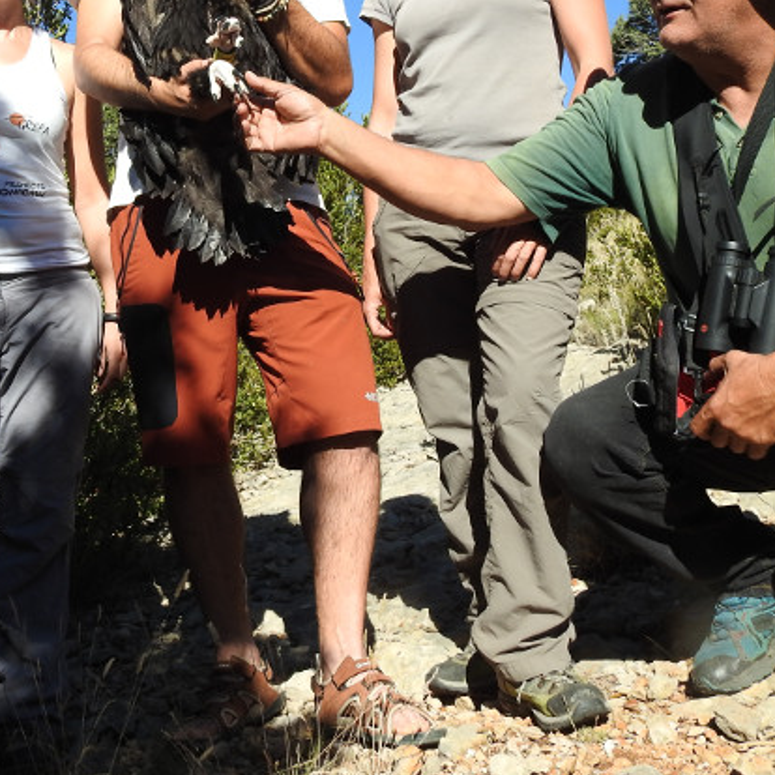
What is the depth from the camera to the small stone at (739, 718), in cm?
281.6
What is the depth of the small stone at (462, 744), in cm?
302.0
